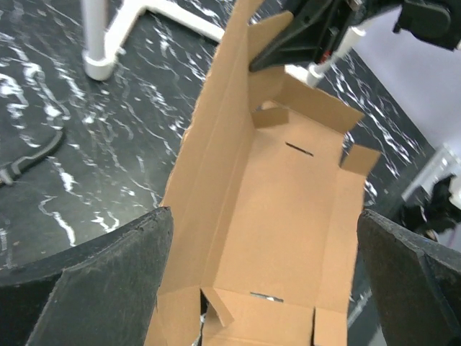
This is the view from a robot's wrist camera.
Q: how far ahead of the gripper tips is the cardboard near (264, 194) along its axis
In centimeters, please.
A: 22.5 centimetres
